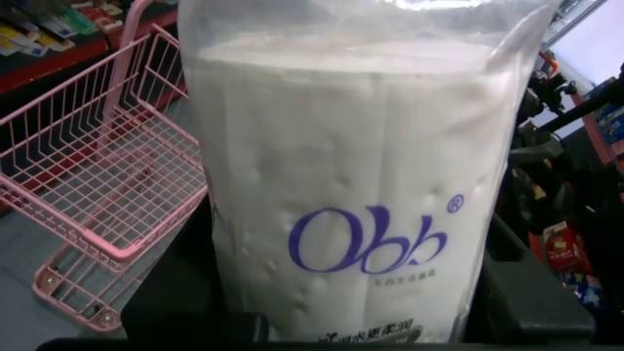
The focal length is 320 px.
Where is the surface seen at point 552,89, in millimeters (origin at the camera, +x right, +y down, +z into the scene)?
(1049, -374, 1349)

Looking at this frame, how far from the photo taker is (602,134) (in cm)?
148.8

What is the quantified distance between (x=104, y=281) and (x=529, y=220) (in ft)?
4.66

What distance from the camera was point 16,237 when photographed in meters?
1.02

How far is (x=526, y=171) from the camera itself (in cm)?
100.3

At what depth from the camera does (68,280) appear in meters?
0.97

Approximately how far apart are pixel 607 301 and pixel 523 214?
48.4 cm

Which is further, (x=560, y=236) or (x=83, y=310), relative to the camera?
(x=560, y=236)

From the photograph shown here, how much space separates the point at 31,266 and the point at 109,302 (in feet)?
0.83

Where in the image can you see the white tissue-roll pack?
(352, 175)

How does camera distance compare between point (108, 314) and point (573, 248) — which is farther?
point (573, 248)

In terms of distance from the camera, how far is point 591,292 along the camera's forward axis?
3.941ft

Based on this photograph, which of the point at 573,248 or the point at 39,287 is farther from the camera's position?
the point at 573,248

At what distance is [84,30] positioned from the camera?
0.95 m

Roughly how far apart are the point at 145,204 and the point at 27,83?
519 millimetres

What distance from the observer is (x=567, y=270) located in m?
1.28

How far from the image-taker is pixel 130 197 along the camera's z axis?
47.50 inches

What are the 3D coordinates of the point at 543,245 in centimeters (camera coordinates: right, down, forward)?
(103.3, 29.6, 138.1)
